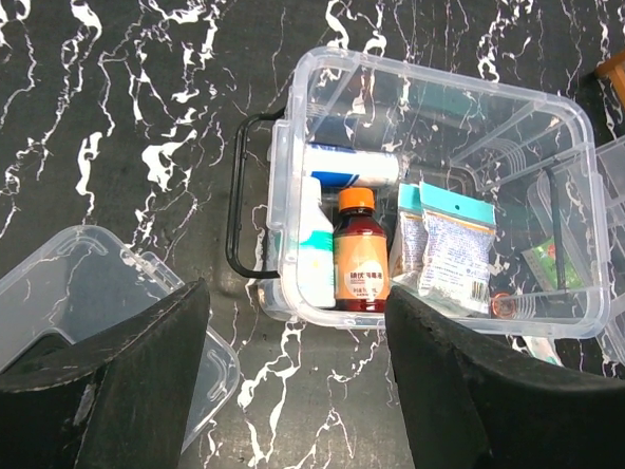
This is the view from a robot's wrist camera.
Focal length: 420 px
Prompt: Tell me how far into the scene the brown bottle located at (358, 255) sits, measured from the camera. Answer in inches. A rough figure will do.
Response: 12 inches.

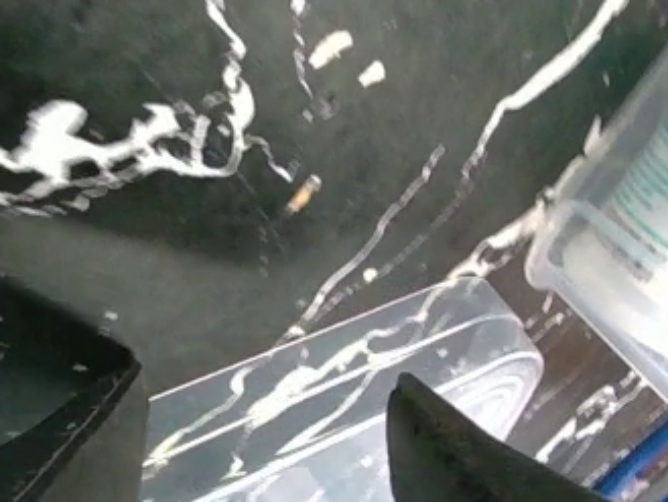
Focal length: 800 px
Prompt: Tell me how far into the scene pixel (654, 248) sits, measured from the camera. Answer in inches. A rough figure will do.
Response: 7 inches.

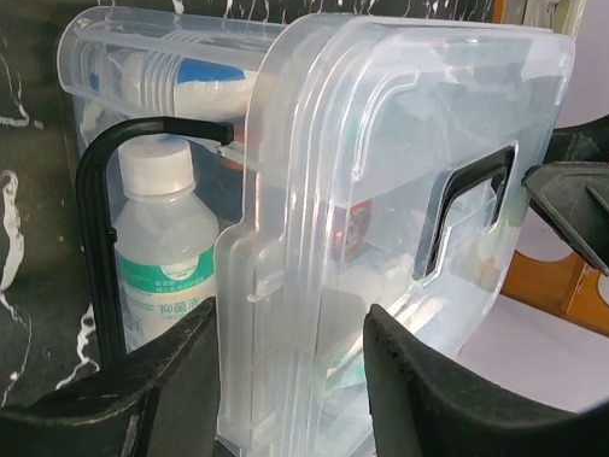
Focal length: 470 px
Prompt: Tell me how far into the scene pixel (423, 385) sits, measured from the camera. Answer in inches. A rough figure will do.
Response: 3 inches.

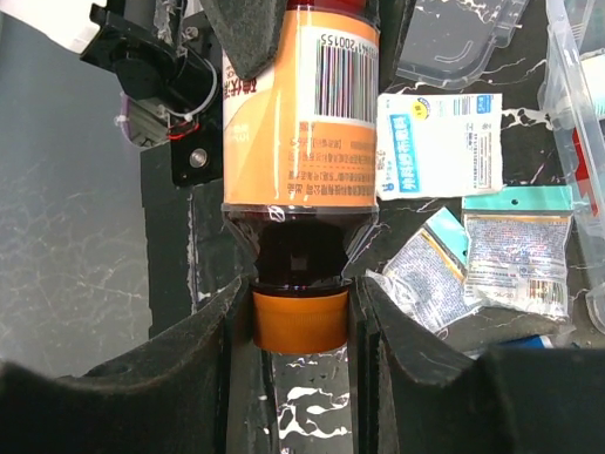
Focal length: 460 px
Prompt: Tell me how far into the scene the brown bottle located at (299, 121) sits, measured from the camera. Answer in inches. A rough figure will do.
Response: 4 inches.

